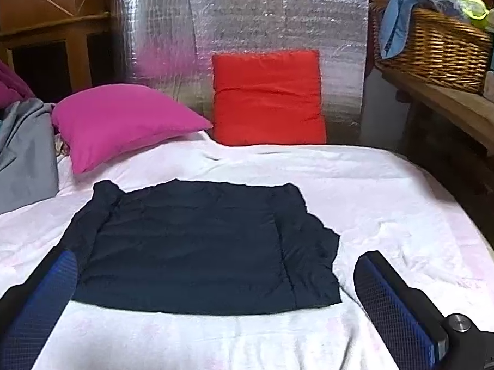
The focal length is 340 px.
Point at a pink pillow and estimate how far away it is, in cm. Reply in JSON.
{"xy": [120, 122], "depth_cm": 85.8}
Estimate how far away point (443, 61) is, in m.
0.762
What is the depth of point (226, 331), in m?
0.451
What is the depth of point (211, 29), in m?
1.237
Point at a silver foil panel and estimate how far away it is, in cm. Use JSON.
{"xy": [261, 13], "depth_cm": 118.3}
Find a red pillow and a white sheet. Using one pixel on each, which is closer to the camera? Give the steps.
Red pillow: pixel (267, 100), depth: about 115.6 cm
White sheet: pixel (261, 356), depth: about 40.9 cm
Comparison: 40.9 < 115.6
Answer: white sheet
